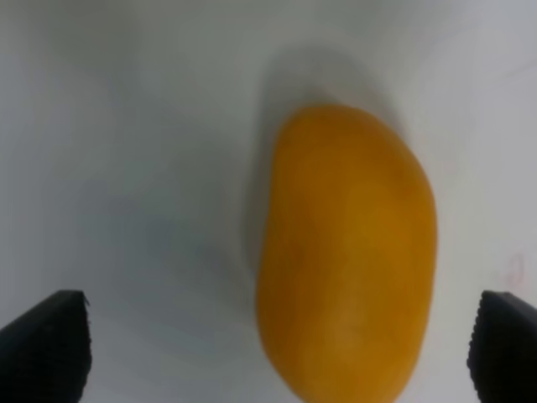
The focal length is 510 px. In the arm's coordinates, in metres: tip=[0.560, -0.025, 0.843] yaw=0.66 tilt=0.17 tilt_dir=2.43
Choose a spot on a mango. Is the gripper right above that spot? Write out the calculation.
Mango: pixel (345, 251)
Where the gripper would land: (277, 250)
Offset right in the picture ≈ 0.021 m
Offset up in the picture ≈ 0.004 m
Picture right, in the arm's axes = (cos(yaw), sin(yaw)) = (cos(0.66), sin(0.66)) = (0.790, 0.613)
Picture up, in the arm's axes = (-sin(yaw), cos(yaw)) = (-0.613, 0.790)
Move = offset right × picture right + offset up × picture up = 0.021 × (0.790, 0.613) + 0.004 × (-0.613, 0.790) = (0.014, 0.016) m
Target = tip + move = (0.560, -0.025) + (0.014, 0.016) = (0.574, -0.009) m
Length of the move = √(0.014² + 0.016²) = 0.021 m
Lined up (within 0.02 m)? 0.021 ≥ 0.02, so no
